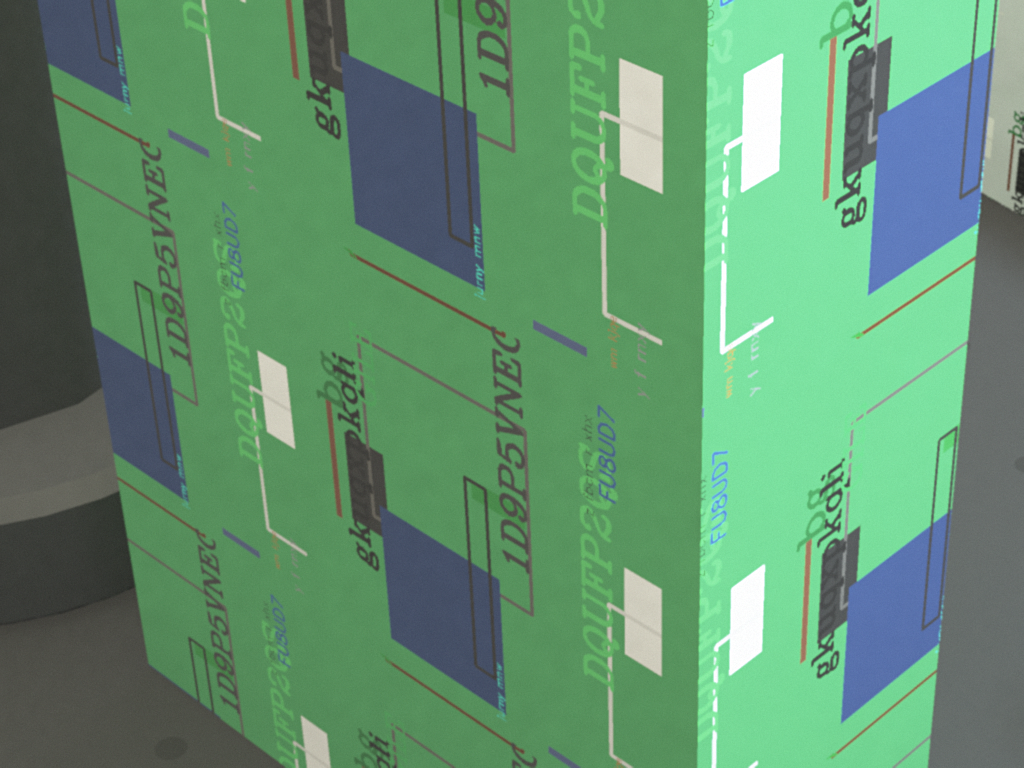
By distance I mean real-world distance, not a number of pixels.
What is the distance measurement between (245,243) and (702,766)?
118 mm

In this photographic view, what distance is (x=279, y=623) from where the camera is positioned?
45.9 cm

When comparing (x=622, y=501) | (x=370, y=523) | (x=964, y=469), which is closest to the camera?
(x=622, y=501)

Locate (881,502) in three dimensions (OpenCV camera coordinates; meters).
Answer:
(0.060, 0.019, 0.385)

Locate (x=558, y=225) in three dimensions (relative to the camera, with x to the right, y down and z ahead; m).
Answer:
(0.007, -0.023, 0.340)

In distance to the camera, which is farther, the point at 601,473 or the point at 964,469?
the point at 964,469

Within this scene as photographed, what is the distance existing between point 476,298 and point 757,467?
51mm

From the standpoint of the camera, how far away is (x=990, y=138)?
25.57 inches

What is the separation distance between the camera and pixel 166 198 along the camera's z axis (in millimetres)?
418

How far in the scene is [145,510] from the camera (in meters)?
0.48

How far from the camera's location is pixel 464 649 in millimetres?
412

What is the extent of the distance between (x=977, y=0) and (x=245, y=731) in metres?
0.23

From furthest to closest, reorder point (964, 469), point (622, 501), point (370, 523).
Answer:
point (964, 469) > point (370, 523) > point (622, 501)

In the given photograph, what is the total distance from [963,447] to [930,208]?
217 millimetres

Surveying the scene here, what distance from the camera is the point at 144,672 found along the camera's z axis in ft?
1.68

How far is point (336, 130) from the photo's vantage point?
1.214 feet

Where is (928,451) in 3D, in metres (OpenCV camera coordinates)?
(0.069, 0.011, 0.390)

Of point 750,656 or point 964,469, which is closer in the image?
point 750,656

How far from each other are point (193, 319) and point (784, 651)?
0.13 m

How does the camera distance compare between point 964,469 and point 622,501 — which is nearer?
point 622,501

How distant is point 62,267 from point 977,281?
0.25m

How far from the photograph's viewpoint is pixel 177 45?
0.39 m

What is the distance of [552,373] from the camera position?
35.7cm
